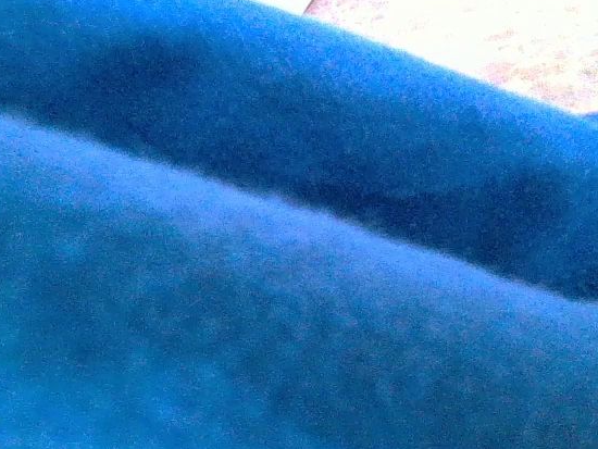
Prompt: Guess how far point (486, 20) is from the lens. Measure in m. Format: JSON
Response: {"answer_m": 0.288}

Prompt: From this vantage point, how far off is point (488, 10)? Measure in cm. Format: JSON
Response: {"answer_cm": 29.2}

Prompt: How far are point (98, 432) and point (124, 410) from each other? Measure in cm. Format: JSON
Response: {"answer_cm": 0.2}

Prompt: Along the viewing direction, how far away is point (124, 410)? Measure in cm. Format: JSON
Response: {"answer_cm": 2.3}

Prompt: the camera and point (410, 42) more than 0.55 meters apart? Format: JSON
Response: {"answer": false}

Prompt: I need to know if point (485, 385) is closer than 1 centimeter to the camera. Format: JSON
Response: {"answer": false}

